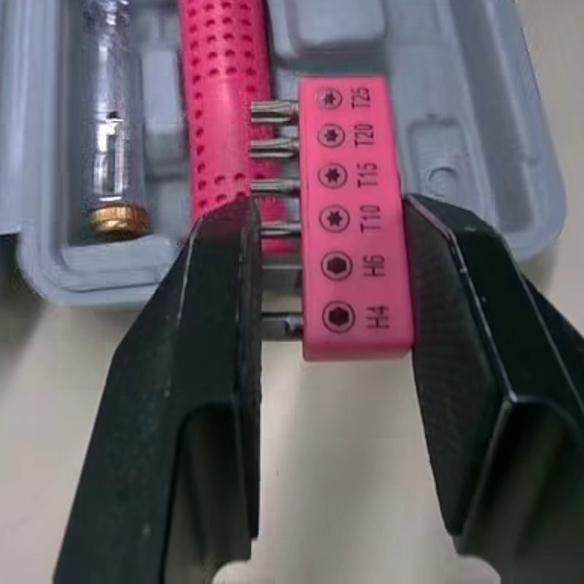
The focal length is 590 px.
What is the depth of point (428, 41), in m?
0.16
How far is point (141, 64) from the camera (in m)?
0.16
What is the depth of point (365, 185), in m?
0.10
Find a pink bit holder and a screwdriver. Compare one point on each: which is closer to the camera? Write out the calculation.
Pink bit holder: pixel (351, 212), depth ≈ 9.4 cm
Screwdriver: pixel (106, 41), depth ≈ 15.3 cm
Comparison: 9.4 < 15.3
Answer: pink bit holder
